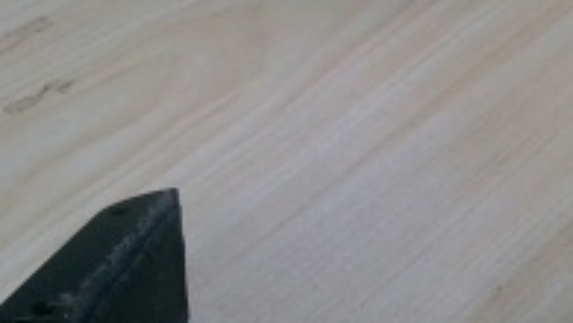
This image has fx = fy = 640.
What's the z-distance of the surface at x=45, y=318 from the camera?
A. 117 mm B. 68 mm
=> B.
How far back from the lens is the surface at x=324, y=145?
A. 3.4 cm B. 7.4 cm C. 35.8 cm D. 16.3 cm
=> D.
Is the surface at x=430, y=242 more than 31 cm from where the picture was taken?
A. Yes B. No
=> B.
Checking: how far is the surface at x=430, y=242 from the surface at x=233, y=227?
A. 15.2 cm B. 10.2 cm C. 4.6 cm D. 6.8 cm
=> C.
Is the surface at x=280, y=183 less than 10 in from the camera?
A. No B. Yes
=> B.
